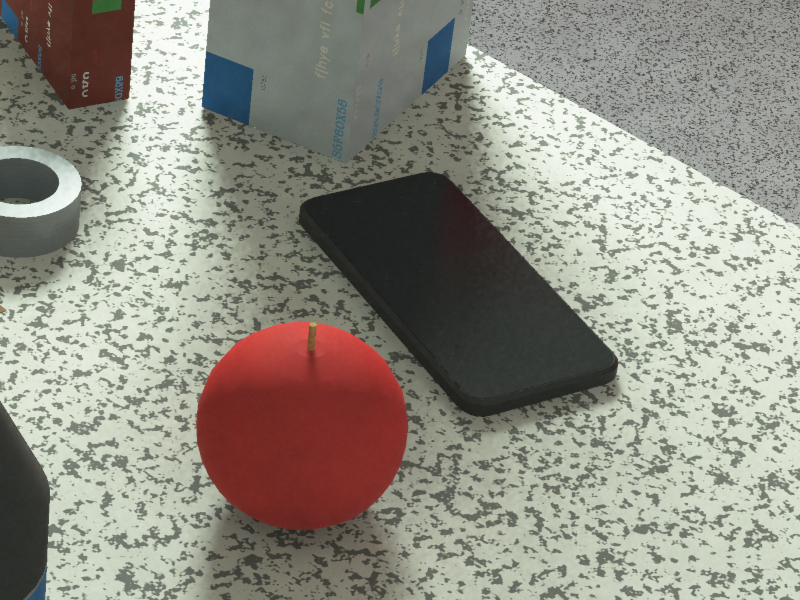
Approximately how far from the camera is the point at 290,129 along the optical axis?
126.2 centimetres

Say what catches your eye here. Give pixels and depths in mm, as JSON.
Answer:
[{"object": "phone", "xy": [457, 294], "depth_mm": 1178}]

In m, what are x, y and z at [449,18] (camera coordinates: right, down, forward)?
(0.021, -0.119, 1.301)

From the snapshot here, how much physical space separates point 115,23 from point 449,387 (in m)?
0.23

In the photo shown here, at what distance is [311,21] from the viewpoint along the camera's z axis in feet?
4.03

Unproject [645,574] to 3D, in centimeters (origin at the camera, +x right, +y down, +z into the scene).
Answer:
(8.5, 9.6, 106.9)

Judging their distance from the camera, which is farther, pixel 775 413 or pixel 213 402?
pixel 775 413

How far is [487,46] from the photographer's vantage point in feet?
10.08

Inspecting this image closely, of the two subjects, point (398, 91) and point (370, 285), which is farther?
point (398, 91)

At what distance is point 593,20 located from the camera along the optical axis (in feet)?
10.29

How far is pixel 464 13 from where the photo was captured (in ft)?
4.31

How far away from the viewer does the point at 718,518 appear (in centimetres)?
109.8

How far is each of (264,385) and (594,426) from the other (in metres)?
0.16

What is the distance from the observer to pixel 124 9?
1.25 m

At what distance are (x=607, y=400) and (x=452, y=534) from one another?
0.338ft

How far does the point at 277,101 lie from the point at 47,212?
12.8 centimetres

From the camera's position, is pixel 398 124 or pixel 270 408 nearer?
pixel 270 408

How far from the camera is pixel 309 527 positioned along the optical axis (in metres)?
1.05
